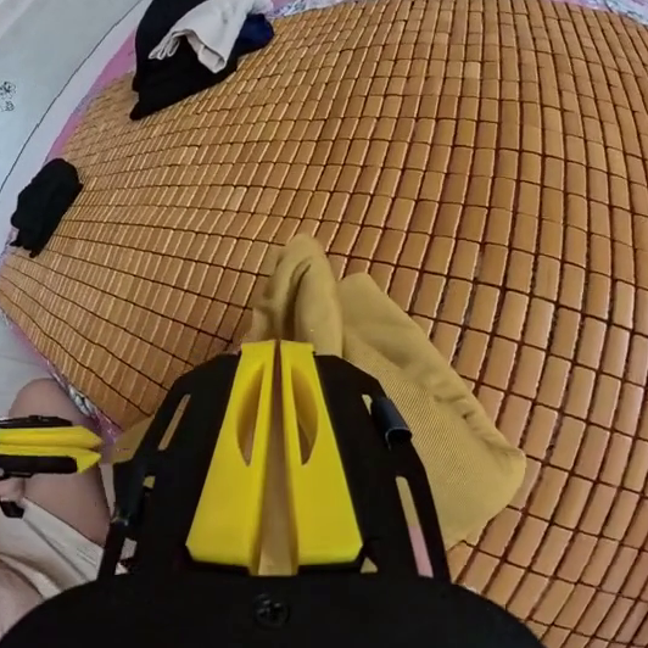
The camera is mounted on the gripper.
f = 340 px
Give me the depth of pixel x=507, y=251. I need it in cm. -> Maybe 27.9 cm.
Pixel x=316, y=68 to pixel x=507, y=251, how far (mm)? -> Around 407 mm.
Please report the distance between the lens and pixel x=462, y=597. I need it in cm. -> It's about 4.5 cm away.
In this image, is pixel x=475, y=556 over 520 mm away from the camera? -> Nope
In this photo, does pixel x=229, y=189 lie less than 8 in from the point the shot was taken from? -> Nope
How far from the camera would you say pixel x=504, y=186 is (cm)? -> It's 29.7 cm away.
